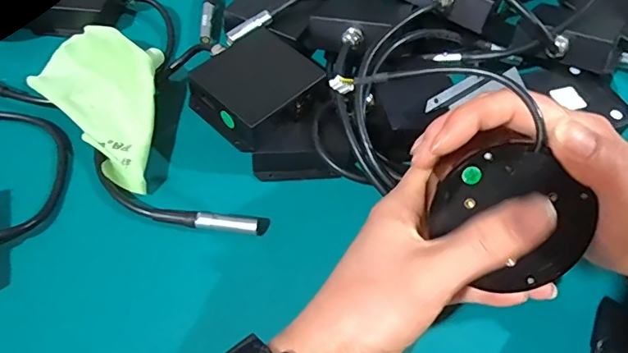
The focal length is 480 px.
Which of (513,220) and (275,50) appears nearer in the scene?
(513,220)

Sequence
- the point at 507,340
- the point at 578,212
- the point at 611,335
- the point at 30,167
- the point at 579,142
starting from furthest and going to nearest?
the point at 30,167 → the point at 507,340 → the point at 611,335 → the point at 578,212 → the point at 579,142

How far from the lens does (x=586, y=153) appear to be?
19.2 centimetres

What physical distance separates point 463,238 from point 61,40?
14.38 inches

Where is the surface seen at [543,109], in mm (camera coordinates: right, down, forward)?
(107, -31, 222)

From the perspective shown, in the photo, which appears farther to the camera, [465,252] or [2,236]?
[2,236]

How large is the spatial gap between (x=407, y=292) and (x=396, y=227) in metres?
0.035

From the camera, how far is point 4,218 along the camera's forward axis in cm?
30.3

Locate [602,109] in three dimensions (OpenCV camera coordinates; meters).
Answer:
(0.214, -0.049, 0.355)

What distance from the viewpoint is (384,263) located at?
0.221 m

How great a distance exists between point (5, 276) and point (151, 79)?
0.157 metres

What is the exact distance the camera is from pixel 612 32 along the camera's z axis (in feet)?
1.322

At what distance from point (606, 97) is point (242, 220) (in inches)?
11.12

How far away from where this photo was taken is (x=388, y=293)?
0.211 meters

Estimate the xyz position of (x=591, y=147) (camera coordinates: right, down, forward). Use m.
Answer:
(0.112, -0.012, 0.193)

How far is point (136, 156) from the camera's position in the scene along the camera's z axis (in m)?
0.314

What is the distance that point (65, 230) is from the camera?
0.303 metres

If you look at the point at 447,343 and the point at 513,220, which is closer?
the point at 513,220

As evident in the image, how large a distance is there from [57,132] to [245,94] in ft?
0.467

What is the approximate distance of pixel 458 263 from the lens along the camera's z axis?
0.673ft

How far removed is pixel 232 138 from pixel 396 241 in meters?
0.143

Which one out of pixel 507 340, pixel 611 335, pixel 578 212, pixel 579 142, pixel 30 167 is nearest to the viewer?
pixel 579 142

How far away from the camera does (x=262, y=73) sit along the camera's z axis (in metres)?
0.327
